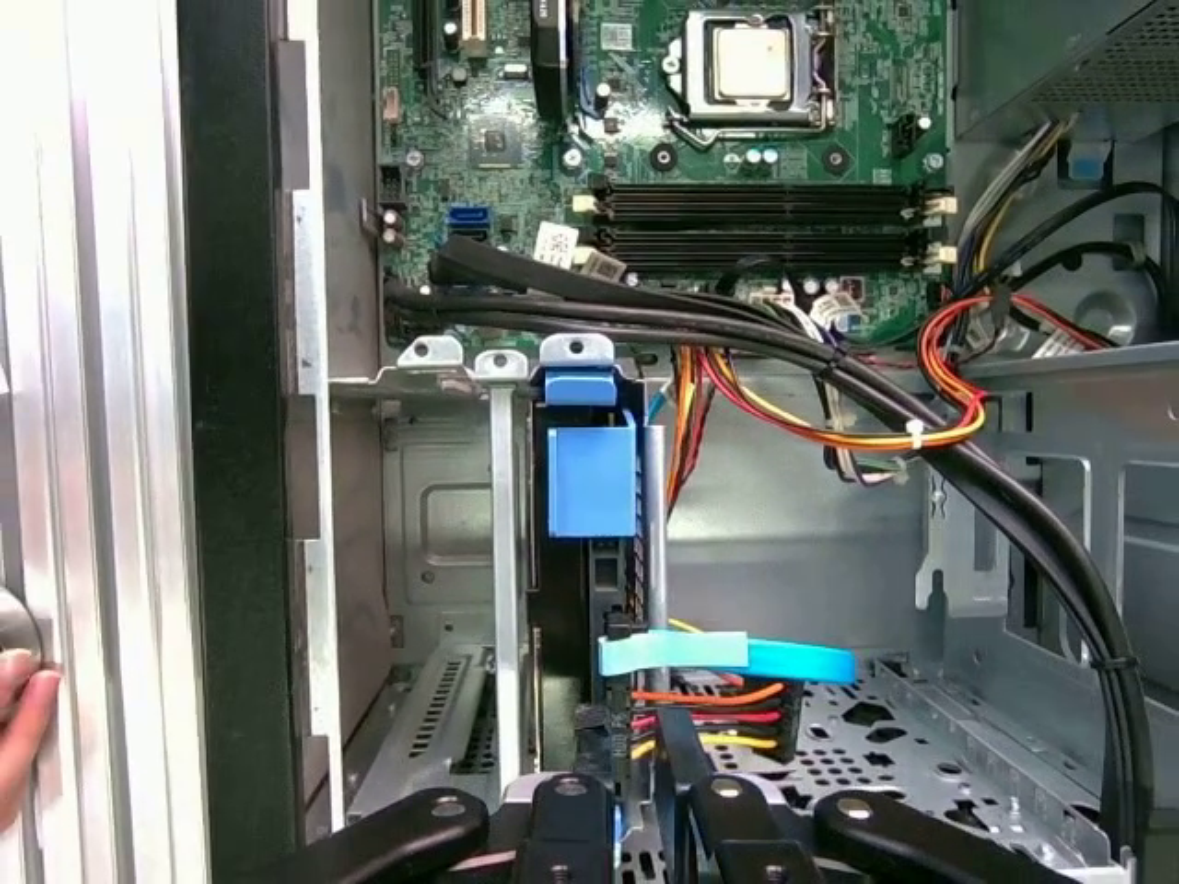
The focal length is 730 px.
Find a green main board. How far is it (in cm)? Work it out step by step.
Position in the image: (890, 45)
Opposite edges: (380, 140), (945, 140)
Size in pixels = 945 − 380 = 565 px
Physical size ≈ 24.5 cm
Distance = focal length × physical size ÷ size in pixels = 730 × 24.5 ÷ 565 = 31.7 cm
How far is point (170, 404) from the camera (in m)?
0.321
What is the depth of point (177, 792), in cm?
32.7
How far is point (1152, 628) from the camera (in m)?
0.268
